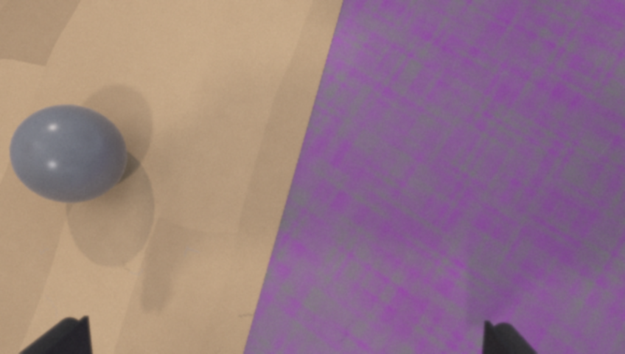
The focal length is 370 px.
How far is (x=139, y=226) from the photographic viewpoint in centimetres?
13.7

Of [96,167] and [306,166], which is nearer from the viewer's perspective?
[96,167]

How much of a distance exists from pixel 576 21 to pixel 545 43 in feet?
0.049

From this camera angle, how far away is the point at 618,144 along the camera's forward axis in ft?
0.431

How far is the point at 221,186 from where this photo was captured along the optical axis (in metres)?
0.138

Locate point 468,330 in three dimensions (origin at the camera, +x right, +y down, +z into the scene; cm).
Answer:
(5.2, 5.1, 12.3)

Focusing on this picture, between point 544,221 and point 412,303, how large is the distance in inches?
2.13

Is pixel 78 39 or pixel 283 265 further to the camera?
pixel 78 39

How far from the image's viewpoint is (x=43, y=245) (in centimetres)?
13.8

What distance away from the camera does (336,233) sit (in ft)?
0.434

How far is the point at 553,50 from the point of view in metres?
0.140

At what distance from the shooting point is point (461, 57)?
0.142 m

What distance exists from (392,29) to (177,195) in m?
0.106

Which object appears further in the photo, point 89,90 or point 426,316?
point 89,90

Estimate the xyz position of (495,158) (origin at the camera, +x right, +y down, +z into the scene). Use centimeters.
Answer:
(6.6, -0.7, 13.3)

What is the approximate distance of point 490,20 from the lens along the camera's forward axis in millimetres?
144

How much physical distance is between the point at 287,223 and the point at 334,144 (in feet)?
0.113
